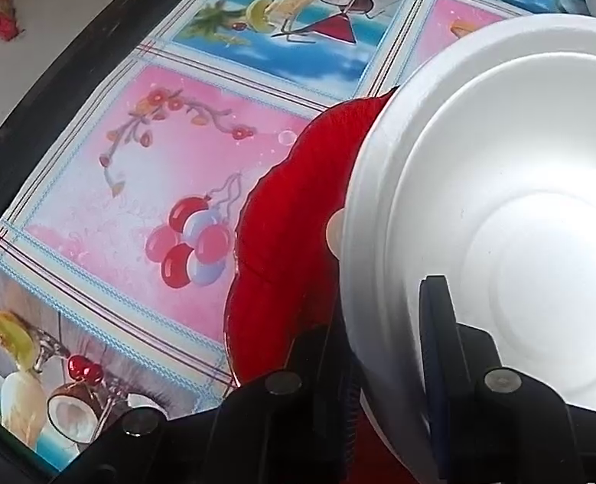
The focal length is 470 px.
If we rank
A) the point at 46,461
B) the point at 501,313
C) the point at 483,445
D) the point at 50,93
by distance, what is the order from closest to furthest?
1. the point at 483,445
2. the point at 501,313
3. the point at 46,461
4. the point at 50,93

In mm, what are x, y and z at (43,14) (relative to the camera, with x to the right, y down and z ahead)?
(-965, -756, 1387)

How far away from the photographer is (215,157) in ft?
0.776

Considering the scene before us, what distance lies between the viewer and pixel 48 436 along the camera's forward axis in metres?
0.171

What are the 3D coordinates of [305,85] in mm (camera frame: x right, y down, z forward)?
(3, -89, 259)

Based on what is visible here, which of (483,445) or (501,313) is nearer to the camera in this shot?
(483,445)

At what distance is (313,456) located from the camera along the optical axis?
2.93 inches

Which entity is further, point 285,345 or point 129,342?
point 129,342

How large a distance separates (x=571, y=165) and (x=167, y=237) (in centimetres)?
17.4

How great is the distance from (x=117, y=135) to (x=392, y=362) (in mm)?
205

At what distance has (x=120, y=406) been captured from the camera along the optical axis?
0.178 meters

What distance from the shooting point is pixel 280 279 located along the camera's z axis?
15.9cm

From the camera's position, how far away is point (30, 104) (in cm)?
25.3

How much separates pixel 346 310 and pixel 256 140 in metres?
0.160

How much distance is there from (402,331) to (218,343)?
0.351 feet

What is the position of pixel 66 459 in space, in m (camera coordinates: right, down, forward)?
(-0.101, 0.094, 0.168)

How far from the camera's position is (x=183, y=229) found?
21.9 centimetres

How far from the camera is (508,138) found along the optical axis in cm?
13.4

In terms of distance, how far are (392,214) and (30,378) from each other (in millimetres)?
174

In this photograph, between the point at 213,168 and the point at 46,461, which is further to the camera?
the point at 213,168

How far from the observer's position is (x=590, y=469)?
2.49 inches

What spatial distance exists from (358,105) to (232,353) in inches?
4.42

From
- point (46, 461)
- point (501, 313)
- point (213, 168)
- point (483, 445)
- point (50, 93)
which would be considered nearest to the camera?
point (483, 445)
